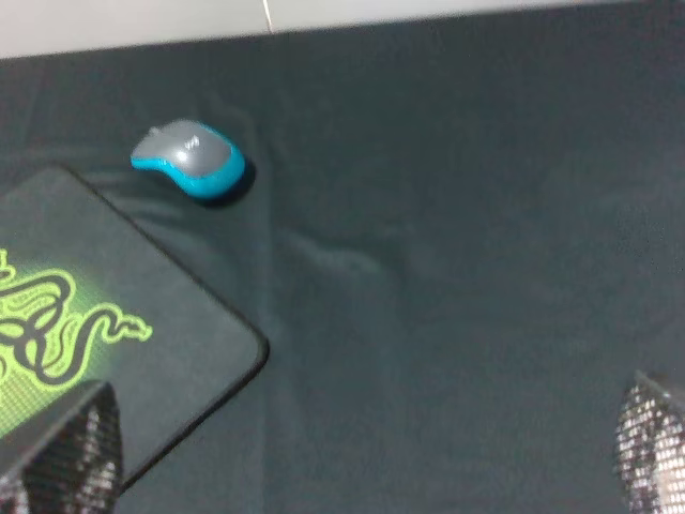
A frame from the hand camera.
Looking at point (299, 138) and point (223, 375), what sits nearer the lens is point (223, 375).
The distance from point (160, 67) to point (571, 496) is 20in.
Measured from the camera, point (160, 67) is 24in away.
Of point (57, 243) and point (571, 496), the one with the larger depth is point (57, 243).
